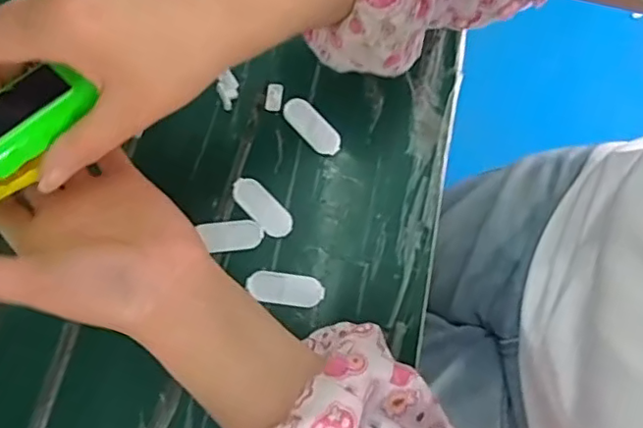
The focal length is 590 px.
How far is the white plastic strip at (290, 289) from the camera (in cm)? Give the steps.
Edge pixels: (245, 285), (325, 294)
True size ≈ 5.3 cm
Apparent size = √((325 - 245)² + (294 - 285)²) = 81 px
Depth = focal length × true size / apparent size = 590 × 5.3 / 81 = 38.6 cm
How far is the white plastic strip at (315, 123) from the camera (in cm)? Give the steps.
Edge pixels: (286, 101), (336, 153)
True size ≈ 5.2 cm
Apparent size = √((336 - 286)² + (153 - 101)²) = 72 px
Depth = focal length × true size / apparent size = 590 × 5.2 / 72 = 42.6 cm
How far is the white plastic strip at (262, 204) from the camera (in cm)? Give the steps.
Edge pixels: (235, 181), (289, 234)
True size ≈ 5.2 cm
Apparent size = √((289 - 235)² + (234 - 181)²) = 76 px
Depth = focal length × true size / apparent size = 590 × 5.2 / 76 = 40.4 cm
